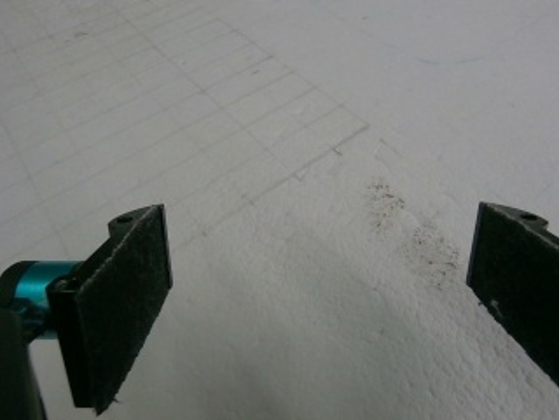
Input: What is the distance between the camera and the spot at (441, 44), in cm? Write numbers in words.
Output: Twenty-two centimetres
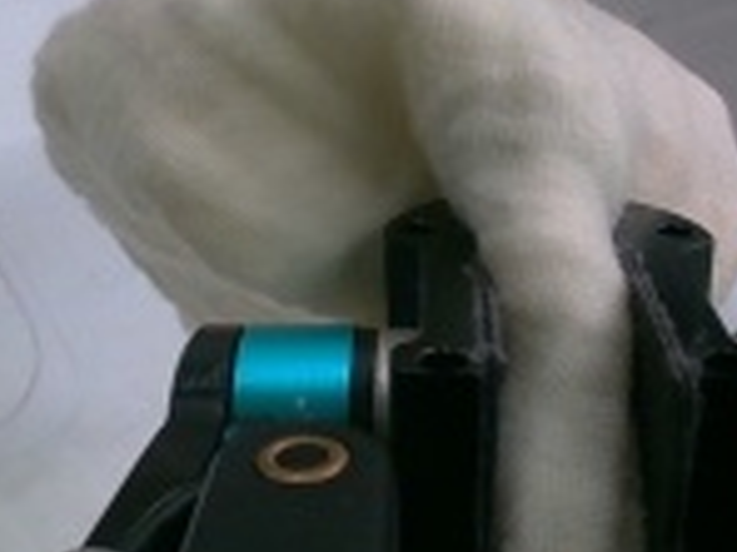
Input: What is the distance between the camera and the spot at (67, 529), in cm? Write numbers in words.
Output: Twenty-five centimetres
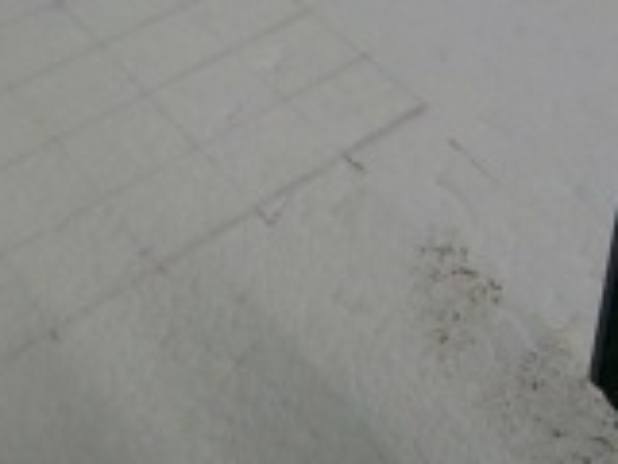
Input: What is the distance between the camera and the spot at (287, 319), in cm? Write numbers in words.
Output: Sixteen centimetres
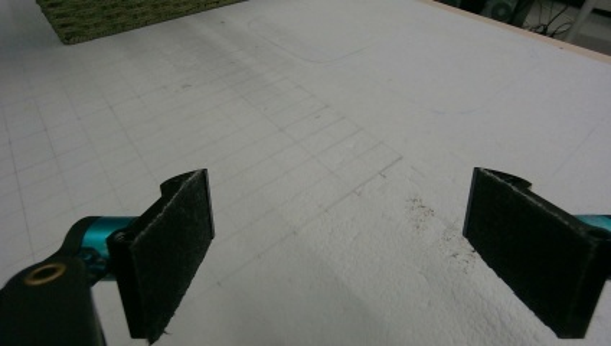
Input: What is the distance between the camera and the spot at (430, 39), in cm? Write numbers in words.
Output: Thirty-five centimetres
